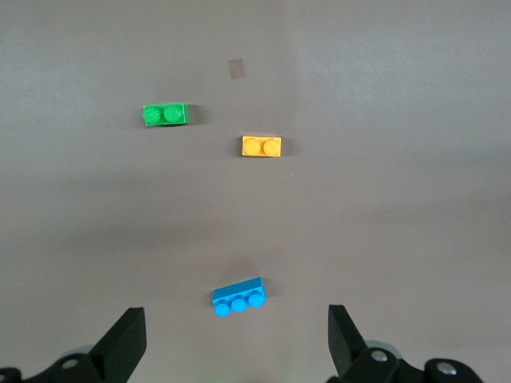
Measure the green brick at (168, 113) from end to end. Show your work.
Actual size ≈ 6.8 cm
Endpoints: (142, 115), (187, 113)
Apparent size = √((187 − 142)² + (115 − 113)²) = 45 px
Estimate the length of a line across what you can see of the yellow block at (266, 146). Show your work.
Actual size ≈ 6.0 cm
Endpoints: (243, 145), (280, 147)
Apparent size = √((280 − 243)² + (147 − 145)²) = 37 px
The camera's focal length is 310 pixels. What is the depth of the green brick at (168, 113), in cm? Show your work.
Distance = focal length × actual size / apparent size = 310 × 6.8 / 45 = 46.8 cm
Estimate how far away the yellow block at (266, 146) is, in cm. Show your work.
Distance = focal length × actual size / apparent size = 310 × 6.0 / 37 = 50.3 cm
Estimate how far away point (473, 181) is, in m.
0.566
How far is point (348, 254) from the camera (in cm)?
59.2
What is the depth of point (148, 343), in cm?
62.2
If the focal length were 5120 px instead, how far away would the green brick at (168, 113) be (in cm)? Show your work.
Distance = focal length × actual size / apparent size = 5120 × 6.8 / 45 = 773.7 cm
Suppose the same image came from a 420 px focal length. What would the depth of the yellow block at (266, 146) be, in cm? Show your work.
Distance = focal length × actual size / apparent size = 420 × 6.0 / 37 = 68.1 cm
